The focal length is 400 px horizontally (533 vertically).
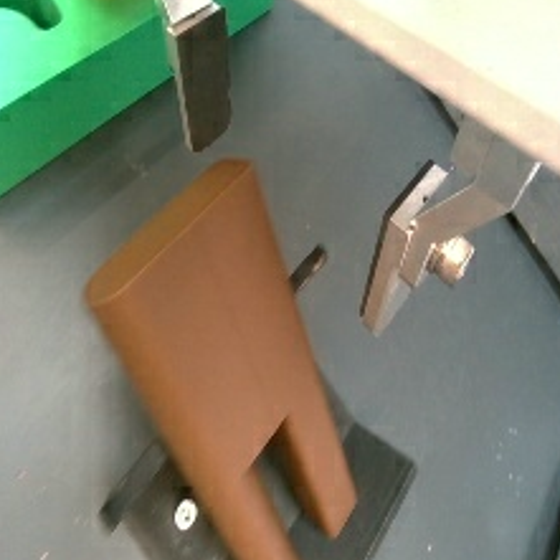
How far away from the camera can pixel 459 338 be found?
29.4 centimetres

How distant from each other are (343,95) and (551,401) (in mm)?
241

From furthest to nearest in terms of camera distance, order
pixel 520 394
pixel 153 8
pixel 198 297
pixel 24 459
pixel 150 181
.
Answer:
1. pixel 520 394
2. pixel 150 181
3. pixel 153 8
4. pixel 24 459
5. pixel 198 297

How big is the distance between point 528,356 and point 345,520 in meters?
0.199

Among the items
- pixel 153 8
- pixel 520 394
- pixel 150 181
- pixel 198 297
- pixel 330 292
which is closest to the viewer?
pixel 198 297

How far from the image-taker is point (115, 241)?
22.3 cm

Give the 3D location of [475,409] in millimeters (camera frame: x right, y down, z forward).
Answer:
(139, 69, 284)

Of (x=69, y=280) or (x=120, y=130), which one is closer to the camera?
(x=69, y=280)

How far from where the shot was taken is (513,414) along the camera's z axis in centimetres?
29.5

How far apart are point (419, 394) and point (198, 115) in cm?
20.3

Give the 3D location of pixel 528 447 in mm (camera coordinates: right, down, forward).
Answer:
(182, 92, 293)

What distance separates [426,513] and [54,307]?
0.240 metres

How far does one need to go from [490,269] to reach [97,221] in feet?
0.954

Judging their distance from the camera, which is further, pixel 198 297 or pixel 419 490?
pixel 419 490

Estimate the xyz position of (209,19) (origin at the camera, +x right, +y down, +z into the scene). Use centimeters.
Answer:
(-2.5, -6.8, 13.5)

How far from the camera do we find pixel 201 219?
4.76 inches

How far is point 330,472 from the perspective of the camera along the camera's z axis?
19.0 centimetres

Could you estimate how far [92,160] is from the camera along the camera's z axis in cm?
22.9

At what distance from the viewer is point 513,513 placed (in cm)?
27.5

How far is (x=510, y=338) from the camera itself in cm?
31.2

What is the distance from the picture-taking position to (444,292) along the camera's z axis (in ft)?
0.982

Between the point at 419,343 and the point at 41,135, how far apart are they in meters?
0.252

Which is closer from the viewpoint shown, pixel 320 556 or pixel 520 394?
pixel 320 556
